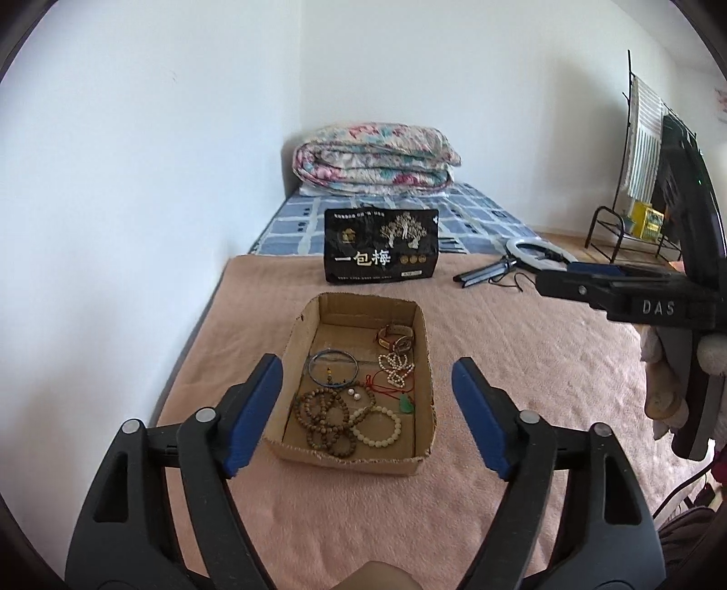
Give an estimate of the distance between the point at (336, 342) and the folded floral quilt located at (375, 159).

93.2 centimetres

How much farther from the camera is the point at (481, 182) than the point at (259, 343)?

121.0 centimetres

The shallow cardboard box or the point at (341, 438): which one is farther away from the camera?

the shallow cardboard box

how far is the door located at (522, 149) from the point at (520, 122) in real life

door not visible

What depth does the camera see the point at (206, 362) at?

36.8 centimetres

